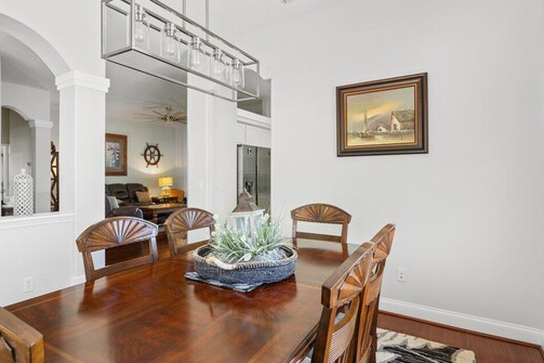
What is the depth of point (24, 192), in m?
2.730
